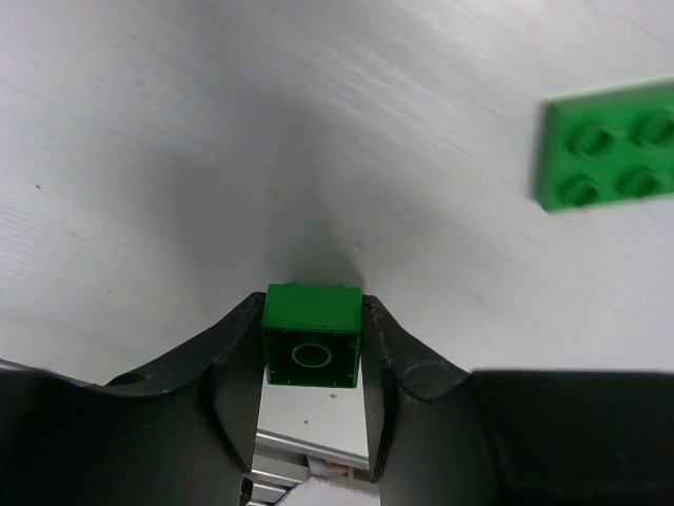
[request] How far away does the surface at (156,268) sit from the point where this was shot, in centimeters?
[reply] 15.2 cm
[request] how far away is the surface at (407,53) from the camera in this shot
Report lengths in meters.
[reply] 0.105 m
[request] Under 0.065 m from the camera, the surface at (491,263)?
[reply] Nope
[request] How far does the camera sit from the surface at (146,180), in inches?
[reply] 5.1 in
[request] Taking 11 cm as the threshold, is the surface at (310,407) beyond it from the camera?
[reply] Yep
